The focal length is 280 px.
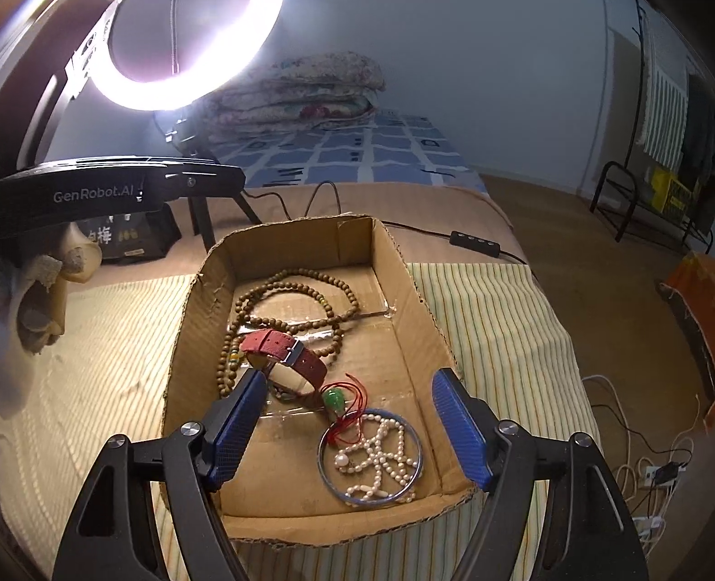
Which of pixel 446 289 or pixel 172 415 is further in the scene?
pixel 446 289

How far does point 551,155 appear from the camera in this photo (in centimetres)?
127.1

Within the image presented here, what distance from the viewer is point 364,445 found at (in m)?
0.17

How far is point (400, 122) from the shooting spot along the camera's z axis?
1.08 m

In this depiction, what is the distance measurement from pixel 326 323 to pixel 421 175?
1.475 feet

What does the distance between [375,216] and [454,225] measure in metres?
0.12

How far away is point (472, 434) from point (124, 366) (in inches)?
12.51

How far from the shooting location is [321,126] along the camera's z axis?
0.93 meters

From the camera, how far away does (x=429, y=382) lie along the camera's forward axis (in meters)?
0.18

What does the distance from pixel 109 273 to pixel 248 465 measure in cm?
41.5

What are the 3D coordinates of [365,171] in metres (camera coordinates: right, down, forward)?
(0.018, -0.263, 0.579)

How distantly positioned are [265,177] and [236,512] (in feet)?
2.04

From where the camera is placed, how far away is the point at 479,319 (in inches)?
9.88

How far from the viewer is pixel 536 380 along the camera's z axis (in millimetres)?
201

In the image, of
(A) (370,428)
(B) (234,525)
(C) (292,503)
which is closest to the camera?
(B) (234,525)

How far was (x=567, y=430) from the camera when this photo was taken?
167mm

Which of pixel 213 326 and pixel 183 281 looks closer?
pixel 213 326

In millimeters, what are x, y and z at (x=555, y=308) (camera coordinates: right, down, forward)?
(622, 51, 716)

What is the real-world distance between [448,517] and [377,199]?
431mm

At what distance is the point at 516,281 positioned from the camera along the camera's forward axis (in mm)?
289

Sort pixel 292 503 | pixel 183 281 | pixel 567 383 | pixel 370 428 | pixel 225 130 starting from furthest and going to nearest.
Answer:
pixel 225 130, pixel 183 281, pixel 567 383, pixel 370 428, pixel 292 503

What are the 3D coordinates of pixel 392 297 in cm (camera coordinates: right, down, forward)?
(3.1, 0.6, 24.8)

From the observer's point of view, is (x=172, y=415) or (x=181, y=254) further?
(x=181, y=254)
